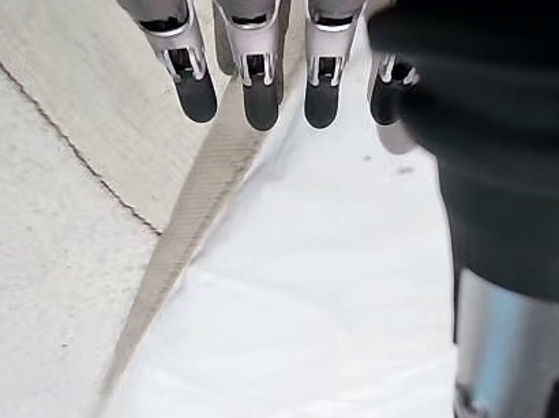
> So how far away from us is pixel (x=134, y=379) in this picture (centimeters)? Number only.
34
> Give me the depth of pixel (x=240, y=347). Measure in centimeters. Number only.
31
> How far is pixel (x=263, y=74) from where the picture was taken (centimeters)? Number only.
16
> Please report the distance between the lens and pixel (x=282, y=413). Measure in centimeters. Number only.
37
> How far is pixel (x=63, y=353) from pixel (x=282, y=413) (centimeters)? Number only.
19
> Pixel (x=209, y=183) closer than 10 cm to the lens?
No
